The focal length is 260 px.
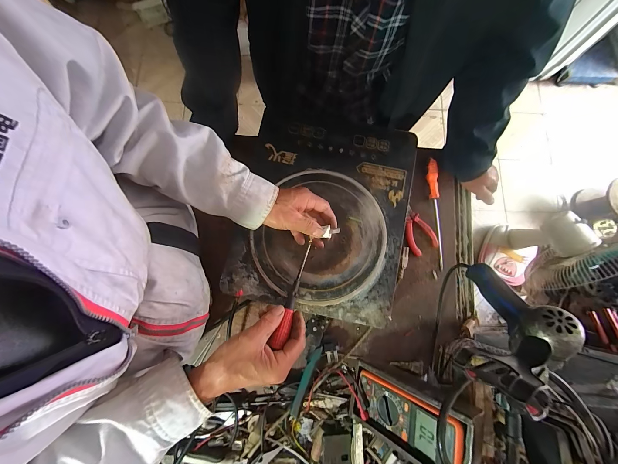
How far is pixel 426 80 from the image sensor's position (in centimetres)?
48.0

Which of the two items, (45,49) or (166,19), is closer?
(45,49)

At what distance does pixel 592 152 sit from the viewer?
4.591ft

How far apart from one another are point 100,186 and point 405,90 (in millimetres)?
512

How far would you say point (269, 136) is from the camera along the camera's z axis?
1.799 ft

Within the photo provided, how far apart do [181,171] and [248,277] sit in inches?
8.72

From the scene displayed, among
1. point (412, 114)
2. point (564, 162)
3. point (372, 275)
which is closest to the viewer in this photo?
point (372, 275)

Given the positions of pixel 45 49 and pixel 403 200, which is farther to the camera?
pixel 403 200

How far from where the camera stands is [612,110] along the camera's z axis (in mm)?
1403

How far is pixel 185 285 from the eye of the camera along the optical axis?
0.393 metres

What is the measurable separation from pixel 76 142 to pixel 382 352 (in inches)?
22.66

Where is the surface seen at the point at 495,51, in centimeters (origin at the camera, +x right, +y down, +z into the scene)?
(27.9, -27.0, 39.5)

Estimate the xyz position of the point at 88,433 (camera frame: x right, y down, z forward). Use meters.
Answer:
(-0.224, 0.205, 0.268)

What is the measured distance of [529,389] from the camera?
210mm

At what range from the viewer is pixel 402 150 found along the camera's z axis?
519 millimetres

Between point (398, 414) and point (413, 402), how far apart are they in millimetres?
40

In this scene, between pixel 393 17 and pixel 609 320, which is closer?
pixel 393 17

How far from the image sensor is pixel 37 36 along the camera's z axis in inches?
7.52

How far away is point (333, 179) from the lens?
0.509m

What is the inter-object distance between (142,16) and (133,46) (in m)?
0.163

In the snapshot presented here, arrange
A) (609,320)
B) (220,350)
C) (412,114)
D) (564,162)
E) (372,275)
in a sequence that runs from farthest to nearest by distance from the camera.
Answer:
1. (564,162)
2. (609,320)
3. (412,114)
4. (372,275)
5. (220,350)

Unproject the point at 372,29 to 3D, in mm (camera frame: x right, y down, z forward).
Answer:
(98, -312, 406)

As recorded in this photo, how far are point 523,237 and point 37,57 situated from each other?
5.100 feet
